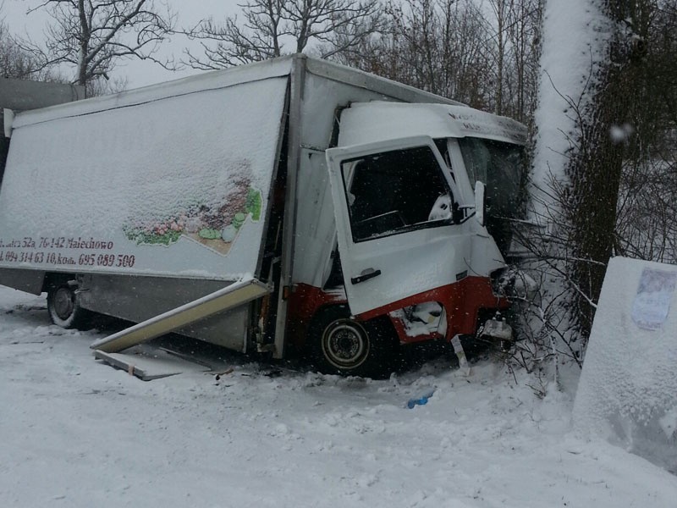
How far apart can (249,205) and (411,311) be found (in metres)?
1.79

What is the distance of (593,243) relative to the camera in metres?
5.73

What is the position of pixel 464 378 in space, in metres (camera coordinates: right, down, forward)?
(1.10, 1.09, 5.71)

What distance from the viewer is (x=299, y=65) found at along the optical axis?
600 centimetres

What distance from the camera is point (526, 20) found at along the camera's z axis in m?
15.9

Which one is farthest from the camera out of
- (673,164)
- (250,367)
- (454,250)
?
(673,164)

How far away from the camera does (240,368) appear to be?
661cm

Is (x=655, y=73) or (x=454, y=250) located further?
(x=655, y=73)

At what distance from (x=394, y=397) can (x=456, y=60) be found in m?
11.9

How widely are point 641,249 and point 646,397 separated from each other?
2296 mm

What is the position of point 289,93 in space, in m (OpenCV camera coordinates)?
(-0.45, -1.49, 6.07)

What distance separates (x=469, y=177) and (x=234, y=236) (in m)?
2.23

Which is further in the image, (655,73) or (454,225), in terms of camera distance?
(655,73)

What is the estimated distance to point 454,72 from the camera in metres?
15.7

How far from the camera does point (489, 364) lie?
5789 mm

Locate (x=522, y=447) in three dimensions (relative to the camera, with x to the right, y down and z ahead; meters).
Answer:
(1.19, 1.25, 4.23)

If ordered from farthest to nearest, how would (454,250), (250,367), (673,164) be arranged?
(673,164) > (250,367) > (454,250)

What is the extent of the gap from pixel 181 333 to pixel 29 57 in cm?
2423

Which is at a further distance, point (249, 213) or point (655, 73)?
point (655, 73)

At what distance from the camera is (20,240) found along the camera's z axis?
8.68m

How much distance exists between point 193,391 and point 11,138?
585cm

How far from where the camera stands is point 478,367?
5805 mm

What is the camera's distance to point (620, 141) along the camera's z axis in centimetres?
598
